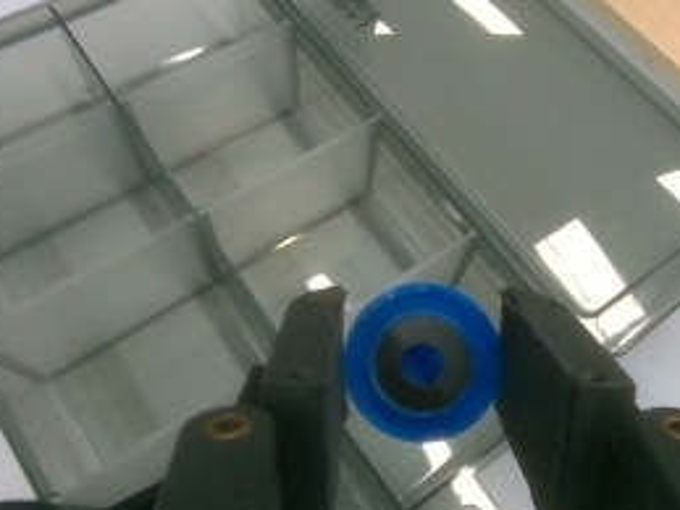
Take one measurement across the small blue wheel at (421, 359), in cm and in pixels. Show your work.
Actual size ≈ 2.4 cm
Opposite edges: (421, 285), (421, 440)
Size in pixels = 440 - 285 = 155 px
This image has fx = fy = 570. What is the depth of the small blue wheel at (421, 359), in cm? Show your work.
Distance from the camera = focal length × actual size / size in pixels = 570 × 2.4 / 155 = 8.8 cm
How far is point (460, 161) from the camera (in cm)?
21.8
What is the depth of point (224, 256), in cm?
16.6
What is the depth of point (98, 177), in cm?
19.0
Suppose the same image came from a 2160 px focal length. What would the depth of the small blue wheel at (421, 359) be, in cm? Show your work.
Distance from the camera = focal length × actual size / size in pixels = 2160 × 2.4 / 155 = 33.4 cm
